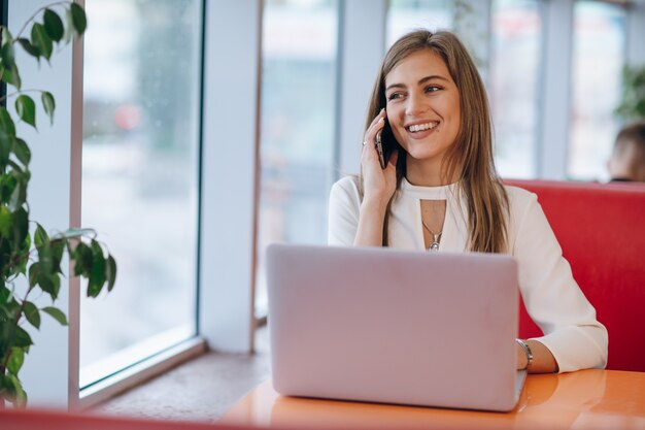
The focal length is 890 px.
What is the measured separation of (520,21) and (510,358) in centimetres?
710

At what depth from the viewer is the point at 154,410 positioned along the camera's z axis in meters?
3.38

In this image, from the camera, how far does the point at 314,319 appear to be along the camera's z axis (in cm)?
128

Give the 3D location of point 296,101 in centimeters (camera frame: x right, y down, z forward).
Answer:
(-17, -72, 567)

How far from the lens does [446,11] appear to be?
21.4ft

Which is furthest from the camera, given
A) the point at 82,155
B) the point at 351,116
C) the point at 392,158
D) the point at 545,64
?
the point at 545,64

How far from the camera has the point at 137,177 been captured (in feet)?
13.1

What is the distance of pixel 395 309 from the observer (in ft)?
4.09

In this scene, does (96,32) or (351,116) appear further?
(351,116)

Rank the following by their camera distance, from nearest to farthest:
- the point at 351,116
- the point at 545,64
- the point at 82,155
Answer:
the point at 82,155, the point at 351,116, the point at 545,64

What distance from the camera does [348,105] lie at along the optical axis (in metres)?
5.58

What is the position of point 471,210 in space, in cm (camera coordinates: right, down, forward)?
(35, -1, 207)

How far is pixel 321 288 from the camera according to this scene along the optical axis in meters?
1.26

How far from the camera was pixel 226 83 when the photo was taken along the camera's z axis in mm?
4387

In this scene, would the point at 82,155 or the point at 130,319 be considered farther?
the point at 130,319

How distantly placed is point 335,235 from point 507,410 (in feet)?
2.87

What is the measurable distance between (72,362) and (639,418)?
82.5 inches

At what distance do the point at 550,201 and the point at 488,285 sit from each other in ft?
4.13

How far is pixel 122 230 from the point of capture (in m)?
3.80

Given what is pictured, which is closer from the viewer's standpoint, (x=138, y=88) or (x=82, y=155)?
(x=82, y=155)

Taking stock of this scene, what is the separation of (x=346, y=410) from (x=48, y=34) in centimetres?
96

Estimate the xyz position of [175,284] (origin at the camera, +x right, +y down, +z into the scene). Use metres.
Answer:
(-0.74, 0.35, 4.46)

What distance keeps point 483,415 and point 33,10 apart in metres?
2.04
